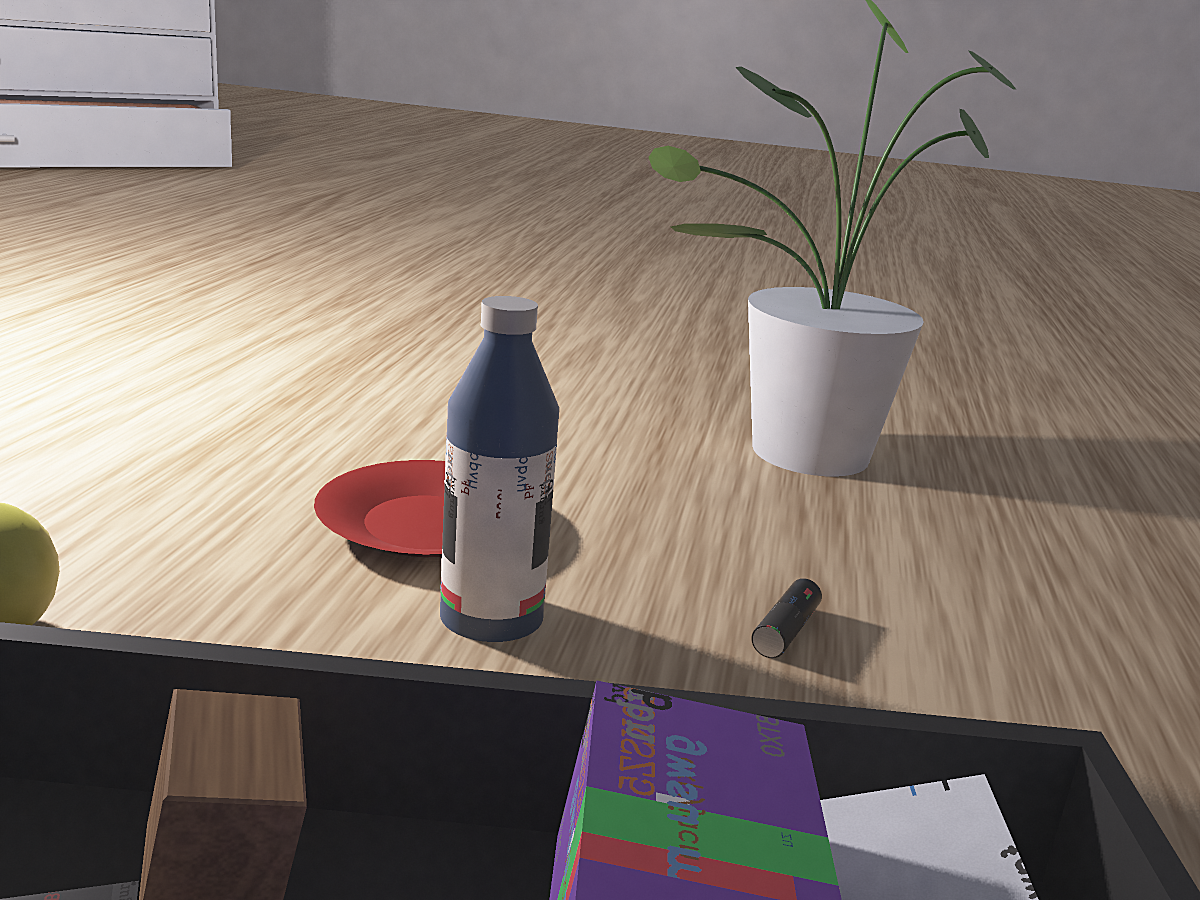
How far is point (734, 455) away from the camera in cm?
94.3

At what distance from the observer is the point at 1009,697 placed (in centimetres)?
63.4

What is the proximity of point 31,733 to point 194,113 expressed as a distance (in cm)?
169.4

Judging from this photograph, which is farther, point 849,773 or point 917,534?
point 917,534

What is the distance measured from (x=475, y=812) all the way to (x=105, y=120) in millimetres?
1744

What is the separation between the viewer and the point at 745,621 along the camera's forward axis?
2.254 ft

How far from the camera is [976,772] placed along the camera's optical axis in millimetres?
473

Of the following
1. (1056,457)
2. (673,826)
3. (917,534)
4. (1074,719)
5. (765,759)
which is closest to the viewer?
(673,826)

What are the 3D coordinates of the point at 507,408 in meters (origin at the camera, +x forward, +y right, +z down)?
(0.591, -0.049, -0.022)

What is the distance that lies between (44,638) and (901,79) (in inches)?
121.27

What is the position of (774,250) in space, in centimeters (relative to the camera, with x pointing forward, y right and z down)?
(178.7, 27.9, -31.9)

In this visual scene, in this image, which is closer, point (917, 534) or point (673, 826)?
point (673, 826)

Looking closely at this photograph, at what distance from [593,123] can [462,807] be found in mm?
3073

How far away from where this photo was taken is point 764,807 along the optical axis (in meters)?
0.35

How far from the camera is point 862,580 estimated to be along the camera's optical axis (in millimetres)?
751

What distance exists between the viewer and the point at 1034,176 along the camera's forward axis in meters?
3.09

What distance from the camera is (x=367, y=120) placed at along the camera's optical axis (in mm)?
2948
